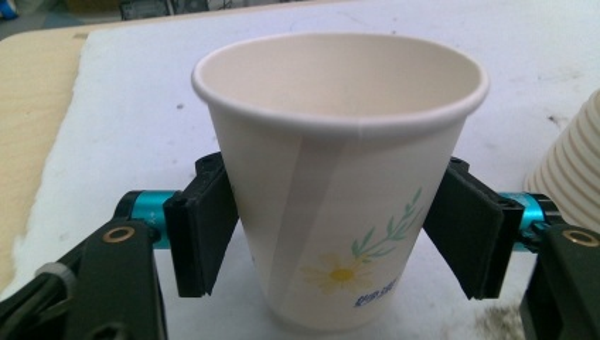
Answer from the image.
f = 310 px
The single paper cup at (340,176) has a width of 0.057 m.
